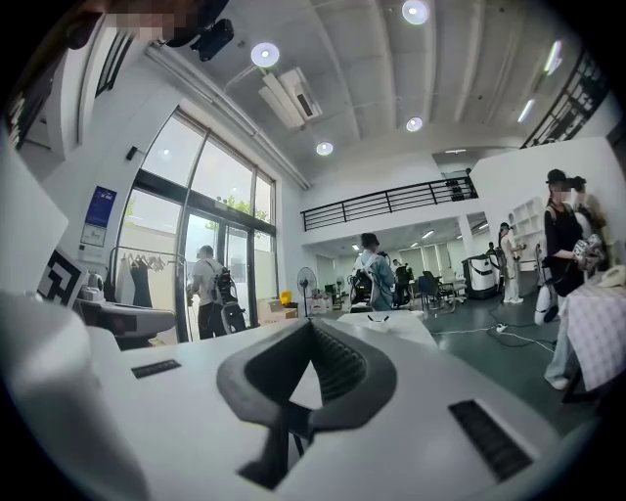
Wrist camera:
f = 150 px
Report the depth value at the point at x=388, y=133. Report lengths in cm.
Looks like 429.1 cm.
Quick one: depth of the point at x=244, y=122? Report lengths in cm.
Close to 267.1 cm.
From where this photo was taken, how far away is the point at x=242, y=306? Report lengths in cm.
278.3 cm.
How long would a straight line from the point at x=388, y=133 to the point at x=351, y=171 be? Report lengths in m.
Around 2.137 m.
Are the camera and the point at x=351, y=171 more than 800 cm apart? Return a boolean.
False
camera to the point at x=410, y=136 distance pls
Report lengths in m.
I'd say 3.947 m.
